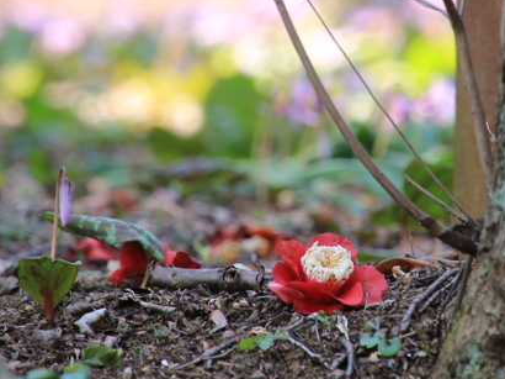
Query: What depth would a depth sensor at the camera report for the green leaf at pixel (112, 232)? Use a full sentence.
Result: From the viewpoint of this photo, the green leaf at pixel (112, 232) is 0.939 m away.
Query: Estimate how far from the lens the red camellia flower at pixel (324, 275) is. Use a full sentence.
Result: From where the picture was taken, the red camellia flower at pixel (324, 275) is about 0.922 m away.
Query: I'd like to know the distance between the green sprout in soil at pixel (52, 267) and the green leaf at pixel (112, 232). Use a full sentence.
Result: The green sprout in soil at pixel (52, 267) and the green leaf at pixel (112, 232) sit about 0.050 m from each other.
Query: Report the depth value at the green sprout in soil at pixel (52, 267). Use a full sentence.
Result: The z-distance from the camera to the green sprout in soil at pixel (52, 267) is 0.907 m.
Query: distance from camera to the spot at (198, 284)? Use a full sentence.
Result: Looking through the camera, the spot at (198, 284) is about 0.993 m away.
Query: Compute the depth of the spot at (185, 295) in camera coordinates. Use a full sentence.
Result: Measured from the camera, the spot at (185, 295) is 0.985 m away.
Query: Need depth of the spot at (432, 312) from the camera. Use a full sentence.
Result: Measured from the camera, the spot at (432, 312) is 0.919 m away.
